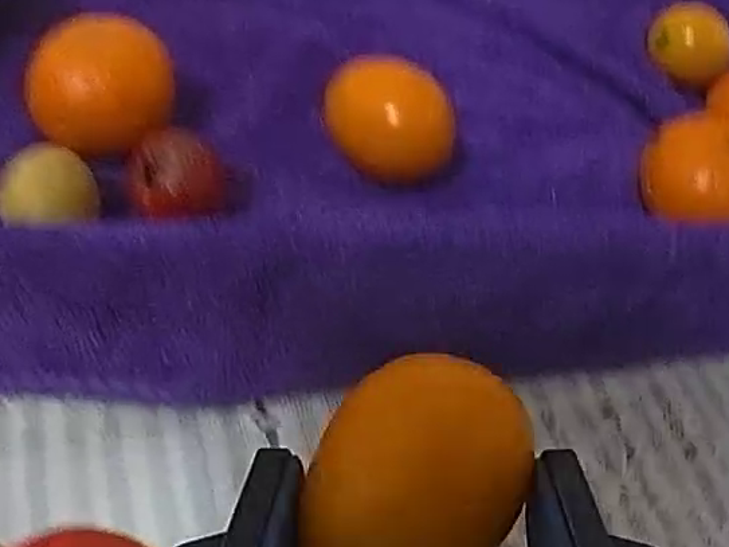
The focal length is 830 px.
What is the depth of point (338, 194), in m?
0.215
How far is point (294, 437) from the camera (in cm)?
16.4
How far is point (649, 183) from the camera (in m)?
0.235
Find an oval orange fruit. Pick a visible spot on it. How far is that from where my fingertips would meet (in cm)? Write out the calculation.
Where the fingertips would meet: pixel (417, 479), depth ≈ 13.1 cm
Oval orange fruit: pixel (412, 485), depth ≈ 10.6 cm
Ahead = object depth − fingertip depth = 10.6 − 13.1 = -2.5 cm
Right of the fingertips ≈ -0.1 cm
Down from the fingertips ≈ -0.6 cm
Distance = √(ahead² + right² + down²) = √((-2.5)² + (-0.1)² + (-0.6)²) = 2.6 cm
